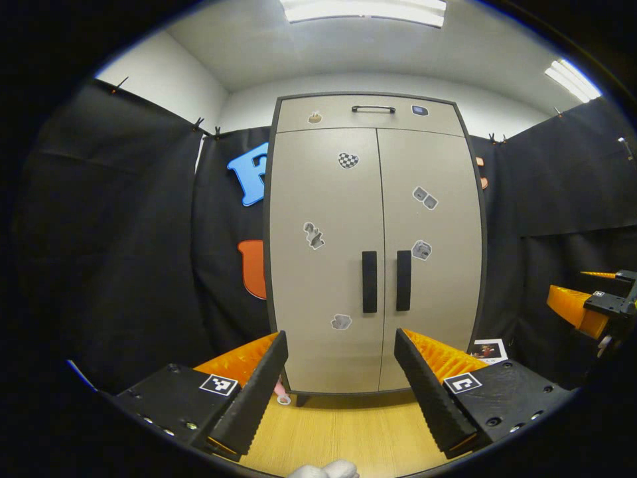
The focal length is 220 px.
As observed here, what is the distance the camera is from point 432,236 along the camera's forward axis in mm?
451

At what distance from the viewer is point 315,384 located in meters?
0.462

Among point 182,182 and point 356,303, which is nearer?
point 356,303

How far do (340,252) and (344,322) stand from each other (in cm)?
18.7

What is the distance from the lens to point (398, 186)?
45.8 centimetres

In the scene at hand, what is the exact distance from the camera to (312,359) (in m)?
0.461

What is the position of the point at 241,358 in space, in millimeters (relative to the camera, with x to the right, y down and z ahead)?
(-48, 79, 101)

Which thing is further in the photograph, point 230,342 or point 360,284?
point 230,342

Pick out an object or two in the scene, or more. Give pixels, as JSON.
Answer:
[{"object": "wood counter", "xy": [347, 431]}]

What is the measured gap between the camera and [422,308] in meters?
0.448

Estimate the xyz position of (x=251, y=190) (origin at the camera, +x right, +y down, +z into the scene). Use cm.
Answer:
(-32.7, -26.0, 96.3)

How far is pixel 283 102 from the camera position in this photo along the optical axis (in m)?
0.491

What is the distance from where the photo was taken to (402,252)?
17.53 inches

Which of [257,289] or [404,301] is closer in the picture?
[404,301]

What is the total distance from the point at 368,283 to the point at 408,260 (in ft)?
0.352

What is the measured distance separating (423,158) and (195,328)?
1222 millimetres

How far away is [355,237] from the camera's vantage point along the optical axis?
1.512 feet

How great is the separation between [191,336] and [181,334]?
6.5 cm
